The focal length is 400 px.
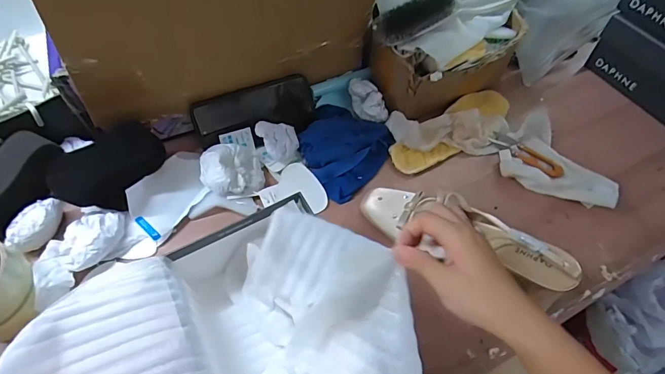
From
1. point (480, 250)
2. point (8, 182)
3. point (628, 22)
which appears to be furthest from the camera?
point (628, 22)

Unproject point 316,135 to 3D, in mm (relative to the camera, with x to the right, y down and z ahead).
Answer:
(-22, -72, 561)

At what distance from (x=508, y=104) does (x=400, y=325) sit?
43.1 centimetres

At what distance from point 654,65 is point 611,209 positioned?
0.244 metres

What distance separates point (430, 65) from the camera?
0.528m

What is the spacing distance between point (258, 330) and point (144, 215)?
0.666ft

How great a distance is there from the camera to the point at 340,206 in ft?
1.736

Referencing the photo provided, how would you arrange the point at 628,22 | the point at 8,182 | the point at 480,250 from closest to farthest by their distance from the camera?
the point at 480,250
the point at 8,182
the point at 628,22

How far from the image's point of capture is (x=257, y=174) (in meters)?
0.548

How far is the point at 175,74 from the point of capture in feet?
1.646

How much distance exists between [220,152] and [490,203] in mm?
361

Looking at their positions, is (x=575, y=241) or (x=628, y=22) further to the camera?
(x=628, y=22)

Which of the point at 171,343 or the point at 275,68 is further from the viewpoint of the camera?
the point at 275,68

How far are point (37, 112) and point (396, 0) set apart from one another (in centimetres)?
47.0

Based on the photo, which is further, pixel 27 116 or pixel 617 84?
pixel 617 84

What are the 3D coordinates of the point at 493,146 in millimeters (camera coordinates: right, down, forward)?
(234, -59, 585)

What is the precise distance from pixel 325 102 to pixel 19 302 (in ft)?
1.484

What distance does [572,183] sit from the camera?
517 mm

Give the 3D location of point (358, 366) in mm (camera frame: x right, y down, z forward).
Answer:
(22, 151, 339)

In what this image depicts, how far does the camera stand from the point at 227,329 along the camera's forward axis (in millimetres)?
436

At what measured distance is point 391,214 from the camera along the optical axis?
1.596 feet

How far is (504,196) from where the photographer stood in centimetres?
54.2

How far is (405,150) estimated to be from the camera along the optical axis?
22.14 inches
